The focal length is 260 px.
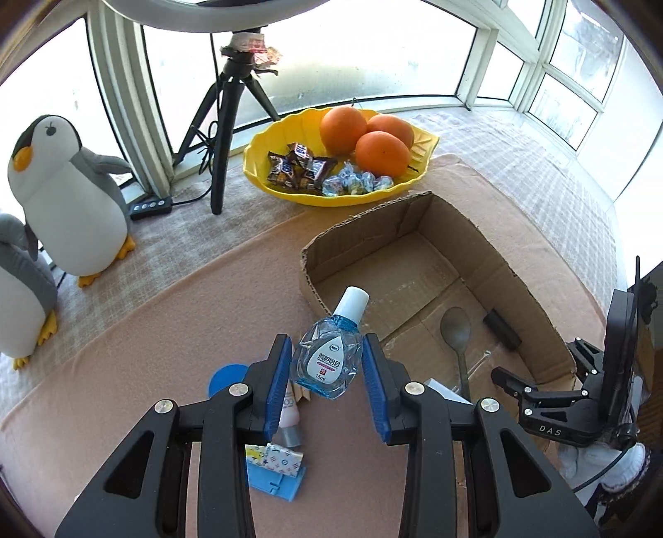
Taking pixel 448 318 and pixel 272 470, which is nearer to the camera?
pixel 272 470

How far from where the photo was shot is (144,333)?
20.1cm

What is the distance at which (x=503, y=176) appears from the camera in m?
0.405

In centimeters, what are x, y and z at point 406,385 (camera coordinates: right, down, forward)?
(2.7, 3.8, 7.9)

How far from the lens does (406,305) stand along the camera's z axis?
23.2 centimetres

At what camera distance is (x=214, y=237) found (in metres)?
0.268

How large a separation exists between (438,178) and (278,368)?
0.380m

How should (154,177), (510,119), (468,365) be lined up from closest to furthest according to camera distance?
(468,365) → (154,177) → (510,119)

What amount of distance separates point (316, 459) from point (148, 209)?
344 mm

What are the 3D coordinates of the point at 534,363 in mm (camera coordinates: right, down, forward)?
(225, 97, 195)

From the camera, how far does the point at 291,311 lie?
22.9 centimetres

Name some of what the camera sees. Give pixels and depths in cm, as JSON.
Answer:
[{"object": "black tripod", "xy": [226, 116], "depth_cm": 22.1}, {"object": "yellow dish", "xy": [325, 200], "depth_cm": 24.1}, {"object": "pale checked cloth", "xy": [518, 137], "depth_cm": 58.9}, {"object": "blue lid", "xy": [226, 377], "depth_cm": 18.1}, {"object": "eye-drop bottle", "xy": [330, 360], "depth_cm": 10.5}]

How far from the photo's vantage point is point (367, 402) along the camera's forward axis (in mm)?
191

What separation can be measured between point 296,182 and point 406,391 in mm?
261

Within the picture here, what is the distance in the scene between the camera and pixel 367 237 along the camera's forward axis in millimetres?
241

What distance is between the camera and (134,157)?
0.234 metres

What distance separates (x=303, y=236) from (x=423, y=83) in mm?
599

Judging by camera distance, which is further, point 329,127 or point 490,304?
point 329,127
